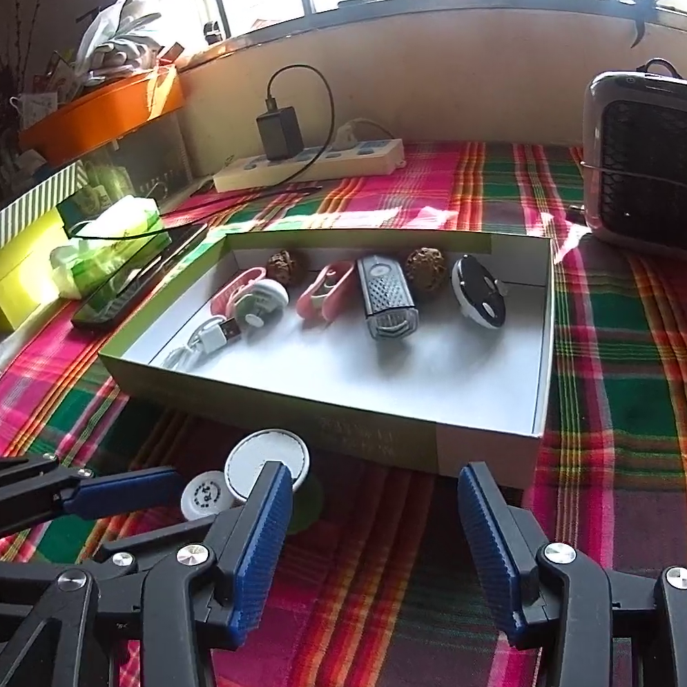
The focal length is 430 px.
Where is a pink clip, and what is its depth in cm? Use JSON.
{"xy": [322, 302], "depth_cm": 25.0}
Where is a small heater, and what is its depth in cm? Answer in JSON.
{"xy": [659, 165], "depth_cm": 20.9}
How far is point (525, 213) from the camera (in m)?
0.33
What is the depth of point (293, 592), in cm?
14.4
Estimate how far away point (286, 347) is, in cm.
24.8
